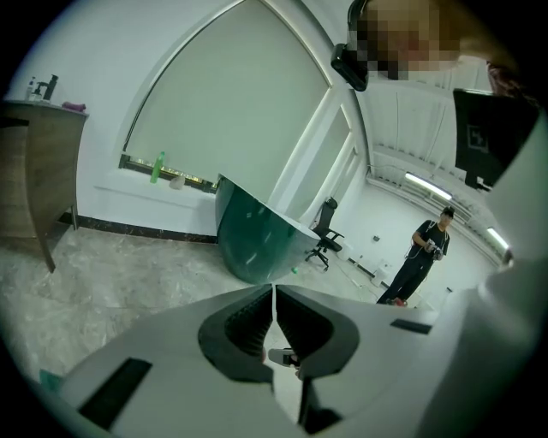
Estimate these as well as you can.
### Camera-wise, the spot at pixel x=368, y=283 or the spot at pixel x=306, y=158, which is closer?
The spot at pixel x=306, y=158

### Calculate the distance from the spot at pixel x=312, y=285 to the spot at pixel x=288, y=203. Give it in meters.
1.08 m

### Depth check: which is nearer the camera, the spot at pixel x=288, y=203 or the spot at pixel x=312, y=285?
The spot at pixel x=312, y=285

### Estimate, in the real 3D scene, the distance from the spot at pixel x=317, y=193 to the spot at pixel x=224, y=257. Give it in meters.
2.00 m

